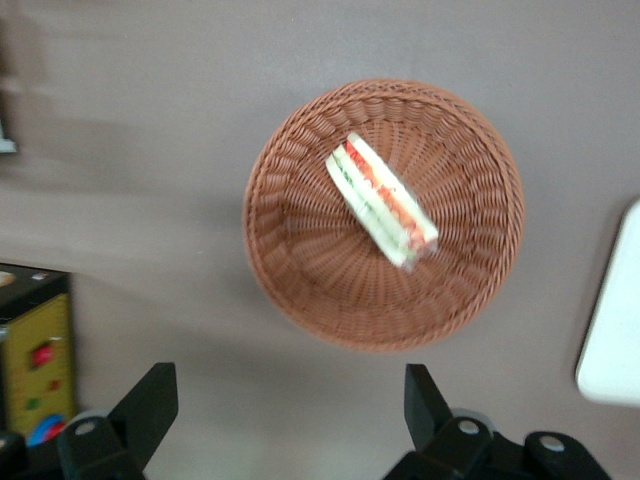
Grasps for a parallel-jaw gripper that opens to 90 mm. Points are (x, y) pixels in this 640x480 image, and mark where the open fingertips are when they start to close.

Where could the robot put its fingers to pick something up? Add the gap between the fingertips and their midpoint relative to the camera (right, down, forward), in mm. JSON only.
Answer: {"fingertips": [[358, 245], [428, 185]], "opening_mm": 84, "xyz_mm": [65, -27, 359]}

